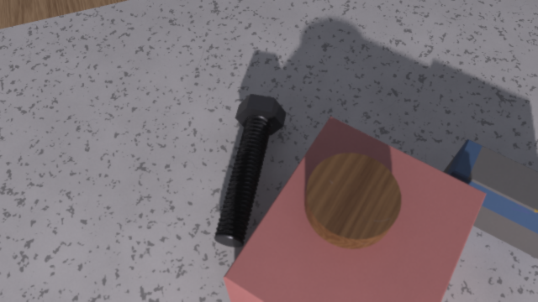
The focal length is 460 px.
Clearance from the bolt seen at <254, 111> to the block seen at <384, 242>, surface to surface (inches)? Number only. 0.4
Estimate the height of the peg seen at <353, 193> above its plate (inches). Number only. 0.5
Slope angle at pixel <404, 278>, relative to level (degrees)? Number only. 0
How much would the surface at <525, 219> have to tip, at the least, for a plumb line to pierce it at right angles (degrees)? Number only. 90
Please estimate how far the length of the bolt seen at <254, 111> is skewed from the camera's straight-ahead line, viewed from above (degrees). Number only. 11
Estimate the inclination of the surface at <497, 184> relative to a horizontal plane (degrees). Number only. 0
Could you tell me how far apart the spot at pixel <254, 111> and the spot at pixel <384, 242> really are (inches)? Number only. 4.2
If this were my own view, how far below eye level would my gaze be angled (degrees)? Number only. 60
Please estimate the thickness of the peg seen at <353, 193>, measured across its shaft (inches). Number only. 1.5
